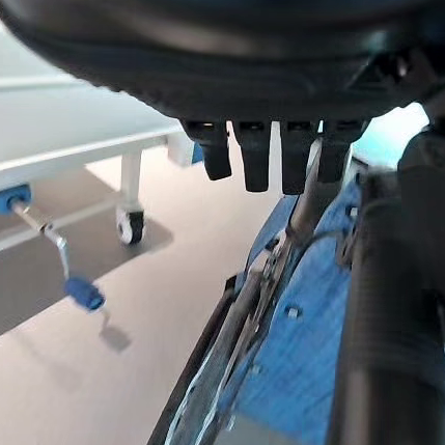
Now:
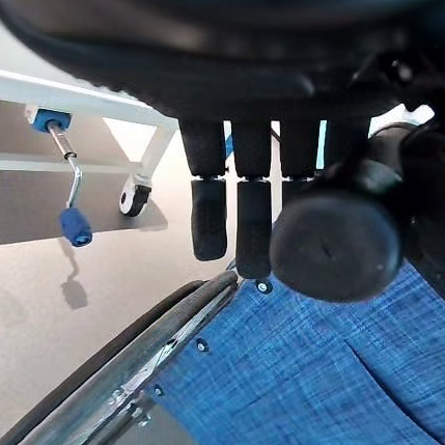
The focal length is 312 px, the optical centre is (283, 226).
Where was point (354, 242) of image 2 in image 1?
moved
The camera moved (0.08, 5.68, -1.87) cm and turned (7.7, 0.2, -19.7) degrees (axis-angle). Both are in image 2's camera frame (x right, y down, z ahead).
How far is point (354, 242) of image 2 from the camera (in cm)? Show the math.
Same point in image 1: it moved, so can't triangulate
Estimated depth ~ 6.1 cm
